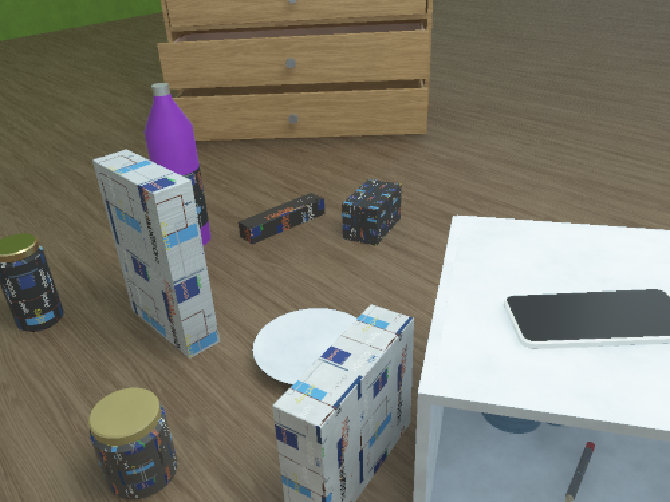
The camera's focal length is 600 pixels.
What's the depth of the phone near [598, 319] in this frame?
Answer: Approximately 54.1 cm.
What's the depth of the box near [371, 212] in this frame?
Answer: Approximately 112.6 cm.
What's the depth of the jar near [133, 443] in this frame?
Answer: Approximately 63.6 cm.
